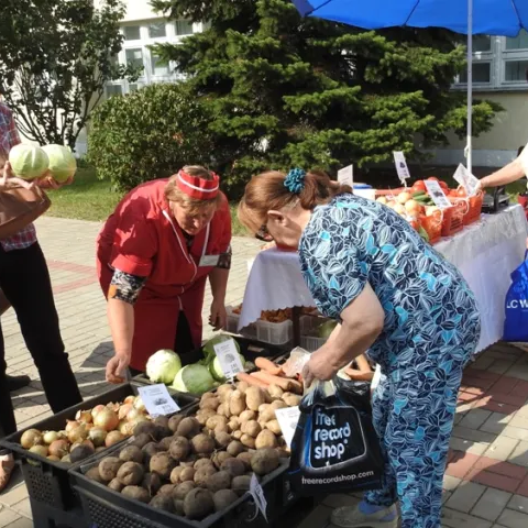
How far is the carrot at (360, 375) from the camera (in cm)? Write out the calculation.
Edges: (343, 370), (374, 372)
Physical span ≈ 15.2 cm
Apparent span = √((374 - 343)² + (372 - 370)²) = 31 px
Focal length ≈ 680 px
Depth = focal length · physical span / apparent span = 680 · 15.2 / 31 = 333.4 cm
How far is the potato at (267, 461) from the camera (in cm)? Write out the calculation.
Edges: (250, 461), (280, 461)
Physical span ≈ 11.5 cm
Apparent span = 280 - 250 = 30 px
Depth = focal length · physical span / apparent span = 680 · 11.5 / 30 = 260.7 cm
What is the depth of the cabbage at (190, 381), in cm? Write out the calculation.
Edges: (172, 382), (216, 382)
Physical span ≈ 21.9 cm
Apparent span = 216 - 172 = 44 px
Depth = focal length · physical span / apparent span = 680 · 21.9 / 44 = 338.5 cm
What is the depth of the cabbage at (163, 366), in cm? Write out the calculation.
Edges: (145, 366), (181, 366)
Physical span ≈ 18.3 cm
Apparent span = 181 - 145 = 36 px
Depth = focal length · physical span / apparent span = 680 · 18.3 / 36 = 345.7 cm
